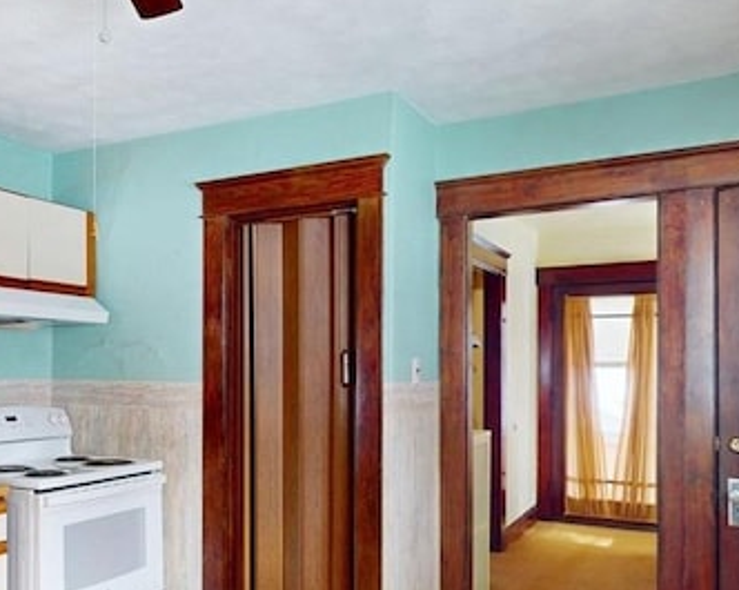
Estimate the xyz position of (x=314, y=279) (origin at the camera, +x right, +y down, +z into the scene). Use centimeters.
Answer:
(-24, -6, 326)

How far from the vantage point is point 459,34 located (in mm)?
2638

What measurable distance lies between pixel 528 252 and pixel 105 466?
4225 mm

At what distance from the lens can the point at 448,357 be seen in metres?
3.43

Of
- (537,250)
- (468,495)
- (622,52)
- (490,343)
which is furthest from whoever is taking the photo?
(537,250)

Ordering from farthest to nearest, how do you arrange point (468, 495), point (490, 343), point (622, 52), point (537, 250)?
point (537, 250), point (490, 343), point (468, 495), point (622, 52)

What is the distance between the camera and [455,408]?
11.2 ft

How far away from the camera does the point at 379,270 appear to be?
3.01 meters

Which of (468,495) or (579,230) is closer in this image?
(468,495)

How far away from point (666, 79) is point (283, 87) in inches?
58.5

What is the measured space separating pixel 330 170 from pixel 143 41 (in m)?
0.88

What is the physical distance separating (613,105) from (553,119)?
24 cm

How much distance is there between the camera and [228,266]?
335 cm

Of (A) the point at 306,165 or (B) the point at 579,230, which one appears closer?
(A) the point at 306,165

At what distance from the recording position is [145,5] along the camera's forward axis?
1.93 meters

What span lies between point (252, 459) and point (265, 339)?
0.55 m

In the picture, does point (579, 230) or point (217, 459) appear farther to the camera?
point (579, 230)

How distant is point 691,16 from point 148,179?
2.36 meters

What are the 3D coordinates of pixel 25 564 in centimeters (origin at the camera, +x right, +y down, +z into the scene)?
(-133, 104, 271)

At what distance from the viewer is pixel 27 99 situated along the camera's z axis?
3.15 meters

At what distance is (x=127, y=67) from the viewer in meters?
2.86

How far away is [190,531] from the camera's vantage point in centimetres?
332

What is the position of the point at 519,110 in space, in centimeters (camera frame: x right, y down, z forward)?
(64, -78, 337)
